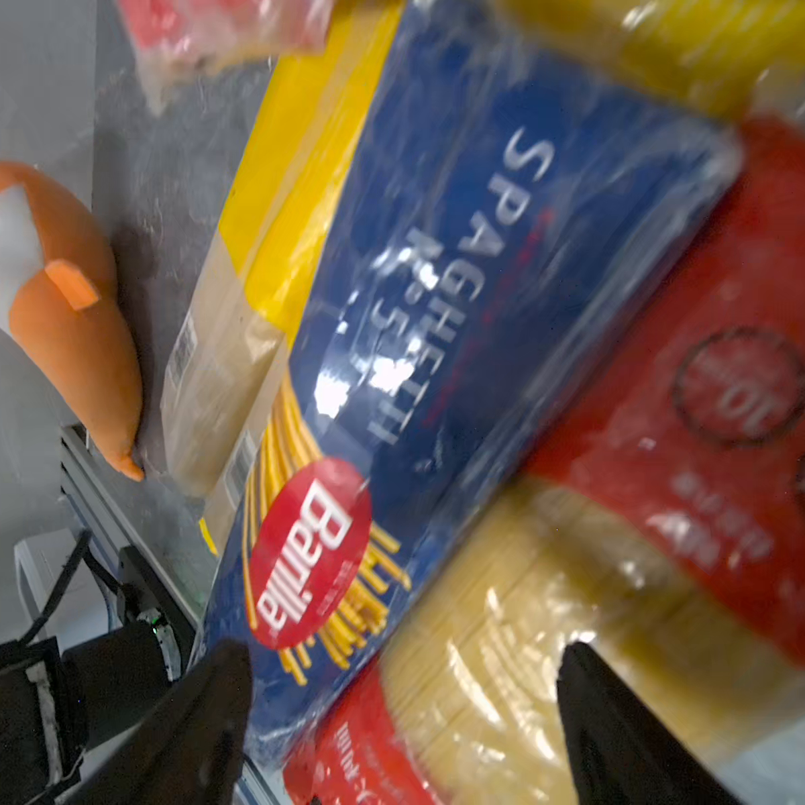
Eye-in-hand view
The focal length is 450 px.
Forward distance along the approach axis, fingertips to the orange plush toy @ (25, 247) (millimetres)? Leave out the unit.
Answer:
257
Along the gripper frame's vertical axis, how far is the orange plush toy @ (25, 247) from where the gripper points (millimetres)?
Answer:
up by 38
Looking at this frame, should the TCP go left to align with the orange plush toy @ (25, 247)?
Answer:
Yes.
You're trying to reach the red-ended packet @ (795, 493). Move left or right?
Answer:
right
